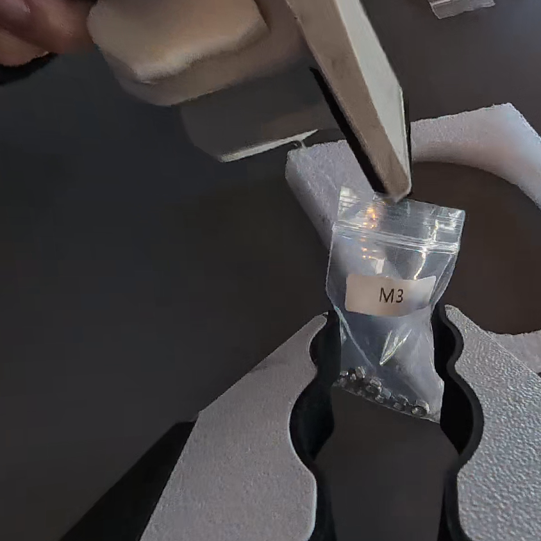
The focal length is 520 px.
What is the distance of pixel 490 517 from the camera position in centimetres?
6.4

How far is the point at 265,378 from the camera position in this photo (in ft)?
0.348

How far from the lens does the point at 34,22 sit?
0.162 m

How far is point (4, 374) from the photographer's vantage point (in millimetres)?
169

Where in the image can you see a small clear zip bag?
[395, 263]

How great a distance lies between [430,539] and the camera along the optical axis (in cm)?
13.9

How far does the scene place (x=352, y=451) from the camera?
155mm

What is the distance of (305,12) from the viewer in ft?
0.415

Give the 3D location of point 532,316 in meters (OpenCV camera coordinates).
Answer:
(0.105, 0.019, 0.186)

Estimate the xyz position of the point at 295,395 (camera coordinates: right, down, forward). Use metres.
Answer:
(0.006, 0.025, 0.098)

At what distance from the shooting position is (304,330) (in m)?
0.122
